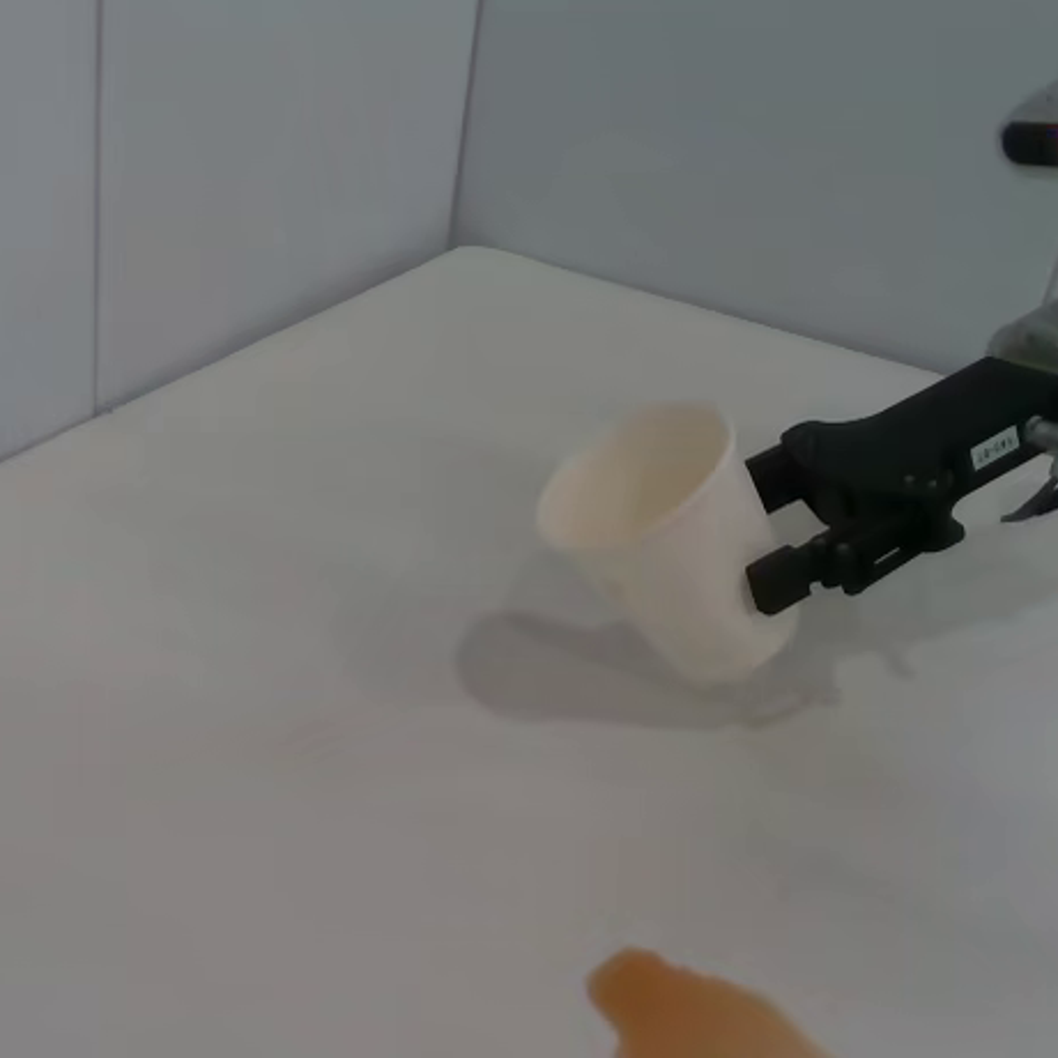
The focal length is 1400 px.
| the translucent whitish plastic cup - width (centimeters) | 6.3 |
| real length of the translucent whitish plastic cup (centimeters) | 9.8 |
